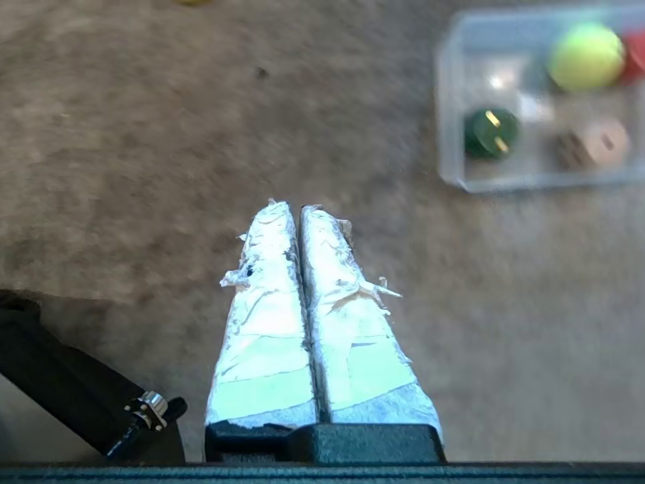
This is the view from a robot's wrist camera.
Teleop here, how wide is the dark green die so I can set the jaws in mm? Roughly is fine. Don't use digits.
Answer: fifty-eight millimetres
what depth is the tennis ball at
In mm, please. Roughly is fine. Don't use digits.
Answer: four hundred sixty-seven millimetres
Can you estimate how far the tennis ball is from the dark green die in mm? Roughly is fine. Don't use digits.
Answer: one hundred twenty-nine millimetres
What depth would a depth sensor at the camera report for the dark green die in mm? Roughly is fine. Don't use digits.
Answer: four hundred seventy-six millimetres
